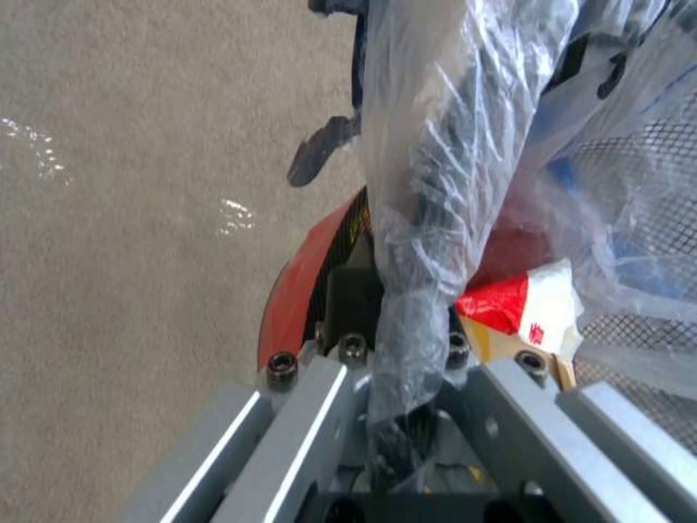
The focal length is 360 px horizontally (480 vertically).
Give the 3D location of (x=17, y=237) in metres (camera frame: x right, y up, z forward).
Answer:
(-0.326, 0.016, 0.343)

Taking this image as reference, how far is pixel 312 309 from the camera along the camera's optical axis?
0.145 m

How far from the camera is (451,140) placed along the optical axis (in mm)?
84

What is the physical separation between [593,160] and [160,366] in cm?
43.4

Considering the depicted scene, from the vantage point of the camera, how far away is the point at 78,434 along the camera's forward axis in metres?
0.352

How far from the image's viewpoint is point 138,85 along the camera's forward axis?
1.441 feet

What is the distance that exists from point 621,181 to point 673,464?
145 millimetres

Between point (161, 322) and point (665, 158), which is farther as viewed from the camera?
point (161, 322)

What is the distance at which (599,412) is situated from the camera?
71 mm

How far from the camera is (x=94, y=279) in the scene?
37.9 centimetres

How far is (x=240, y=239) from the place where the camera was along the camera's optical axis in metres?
0.503

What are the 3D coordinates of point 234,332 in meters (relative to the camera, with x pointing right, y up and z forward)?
(-0.154, -0.074, 0.476)

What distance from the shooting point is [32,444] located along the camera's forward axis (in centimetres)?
33.0

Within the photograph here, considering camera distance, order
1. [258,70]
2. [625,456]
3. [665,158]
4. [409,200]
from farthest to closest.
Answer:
[258,70], [665,158], [409,200], [625,456]

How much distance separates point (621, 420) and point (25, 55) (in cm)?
52.8

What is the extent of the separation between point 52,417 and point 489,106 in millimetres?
437

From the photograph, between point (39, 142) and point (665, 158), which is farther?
point (39, 142)

